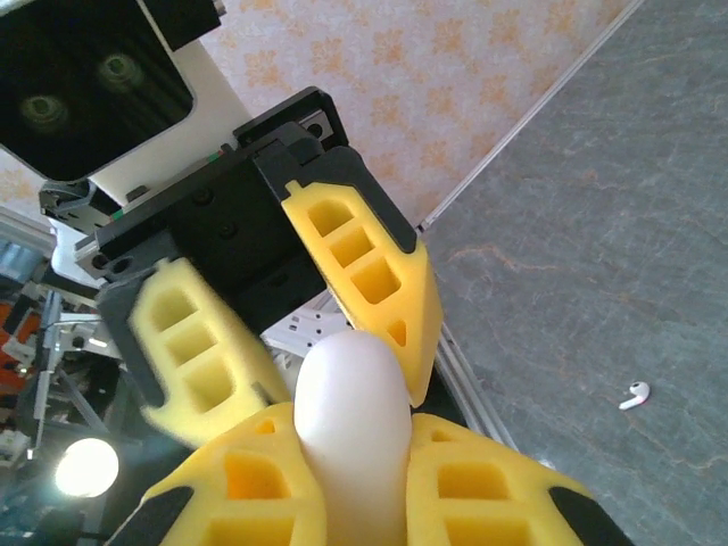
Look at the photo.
I need to know if the small white stemmed earbud at [636, 396] is closer than 79 centimetres to the camera. Yes or no?
=> yes
Depth reading at the grey table at [592, 228], in cm? Just the number.
=> 52.4
Does the spot at pixel [314, 51] appear closer to the camera than the spot at pixel [643, 271] in this picture? Yes or no?
=> no
